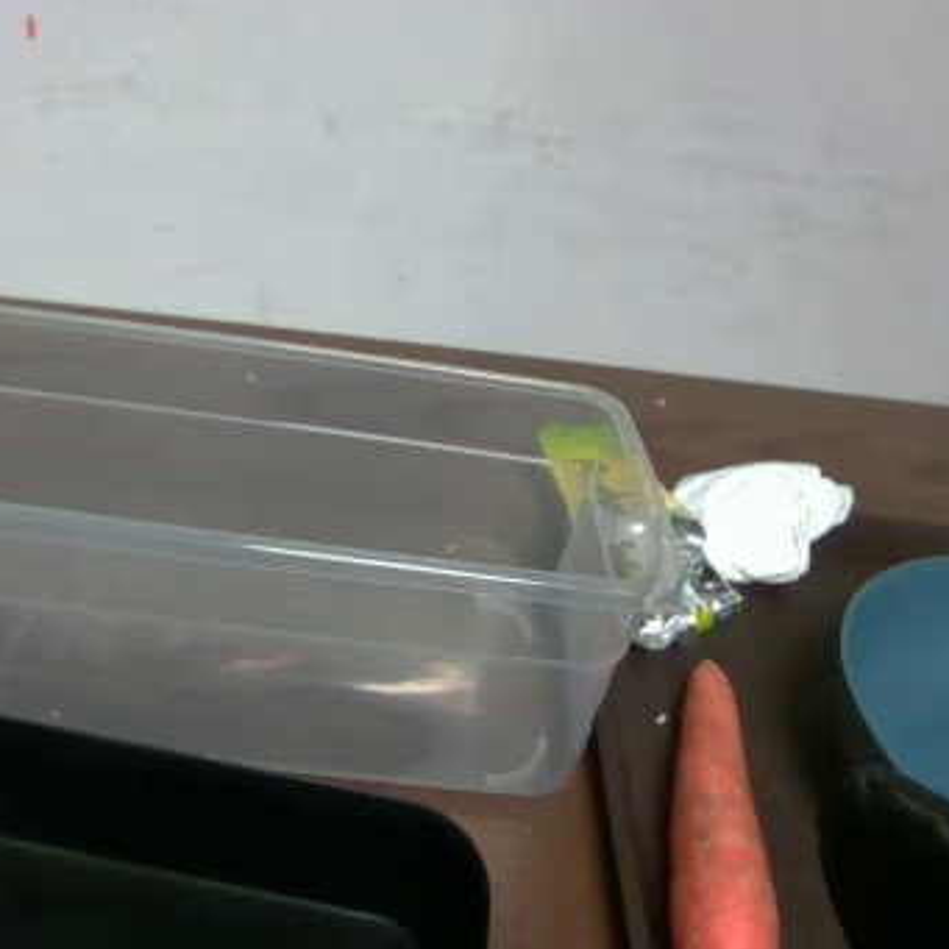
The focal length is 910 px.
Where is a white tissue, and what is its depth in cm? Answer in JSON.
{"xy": [772, 505], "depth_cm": 43.8}
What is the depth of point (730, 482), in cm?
44.7
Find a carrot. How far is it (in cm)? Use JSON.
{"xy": [722, 894], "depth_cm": 24.8}
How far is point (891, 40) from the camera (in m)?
0.52
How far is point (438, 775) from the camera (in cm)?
29.7
